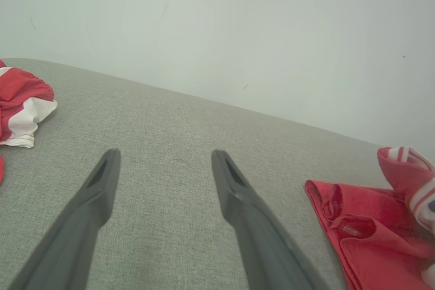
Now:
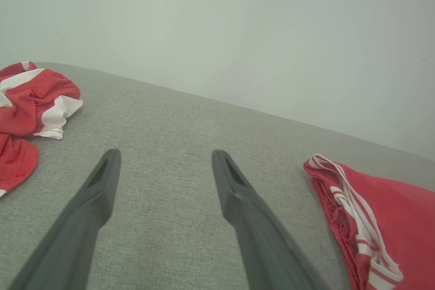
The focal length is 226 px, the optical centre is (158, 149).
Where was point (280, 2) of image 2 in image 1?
out of view
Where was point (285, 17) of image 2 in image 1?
[270, 12]
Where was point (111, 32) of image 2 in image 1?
[90, 26]
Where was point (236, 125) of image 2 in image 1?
[224, 126]
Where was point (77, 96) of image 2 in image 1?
[50, 97]
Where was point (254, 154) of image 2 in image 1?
[244, 157]
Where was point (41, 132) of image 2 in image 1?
[8, 141]
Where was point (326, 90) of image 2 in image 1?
[310, 87]
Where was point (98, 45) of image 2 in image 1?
[77, 40]
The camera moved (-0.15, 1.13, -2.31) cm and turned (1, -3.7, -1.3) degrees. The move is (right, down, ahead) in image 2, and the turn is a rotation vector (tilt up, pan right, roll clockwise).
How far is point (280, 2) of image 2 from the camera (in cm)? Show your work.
Match in image 1: out of view, so can't triangulate
Depth ≈ 52.6 cm
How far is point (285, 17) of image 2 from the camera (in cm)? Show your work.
Match in image 1: (270, 12)
Lens distortion: small
With the camera's turn undone = (270, 12) rotated by (-1, 3.7, 1.3) degrees = (291, 15)
Shift in x = 291 − 285 = 6 px, too small to triangulate
Depth ≈ 54.2 cm
